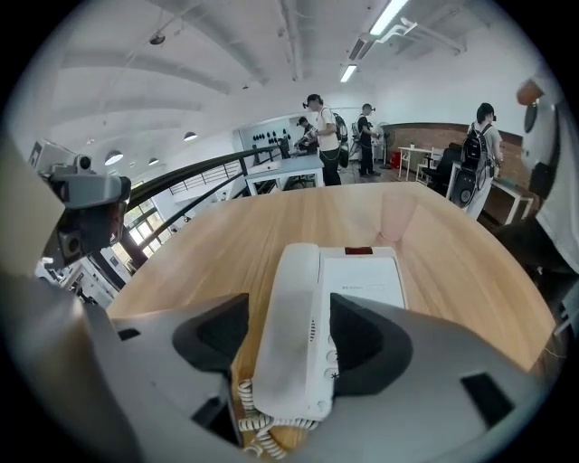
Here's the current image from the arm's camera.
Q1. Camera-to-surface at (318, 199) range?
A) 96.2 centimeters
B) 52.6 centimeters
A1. B

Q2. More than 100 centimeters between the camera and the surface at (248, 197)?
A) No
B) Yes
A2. A

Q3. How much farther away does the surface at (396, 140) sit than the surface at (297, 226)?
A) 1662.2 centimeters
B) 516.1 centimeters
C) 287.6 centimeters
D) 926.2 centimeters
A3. C

